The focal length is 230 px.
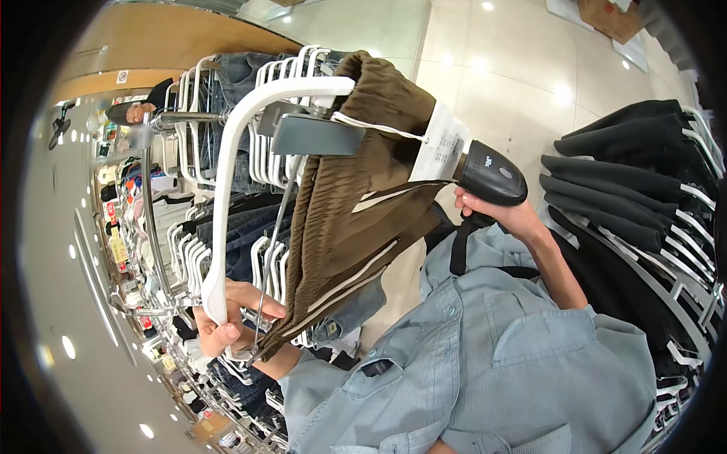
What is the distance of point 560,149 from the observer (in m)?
1.053

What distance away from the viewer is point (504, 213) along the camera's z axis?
0.256 meters

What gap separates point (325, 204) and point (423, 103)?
0.102 m

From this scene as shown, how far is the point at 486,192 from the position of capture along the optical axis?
0.231 meters

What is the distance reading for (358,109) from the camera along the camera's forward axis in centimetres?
11.3

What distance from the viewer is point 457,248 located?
0.473m

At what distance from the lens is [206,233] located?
1.929ft

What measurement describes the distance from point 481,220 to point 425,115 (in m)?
0.226

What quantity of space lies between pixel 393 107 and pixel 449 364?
0.239 m

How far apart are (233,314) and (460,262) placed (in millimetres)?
401

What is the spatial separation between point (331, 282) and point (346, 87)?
0.233 meters

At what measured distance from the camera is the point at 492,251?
16.27 inches

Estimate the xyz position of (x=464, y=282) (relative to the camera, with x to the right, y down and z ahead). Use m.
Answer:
(0.149, 0.092, 0.381)

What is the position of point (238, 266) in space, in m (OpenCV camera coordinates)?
(-0.455, 0.119, 0.652)

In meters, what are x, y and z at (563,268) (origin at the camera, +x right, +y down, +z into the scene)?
(0.290, 0.060, 0.278)

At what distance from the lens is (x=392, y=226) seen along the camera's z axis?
36.8cm

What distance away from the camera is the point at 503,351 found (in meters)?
0.187
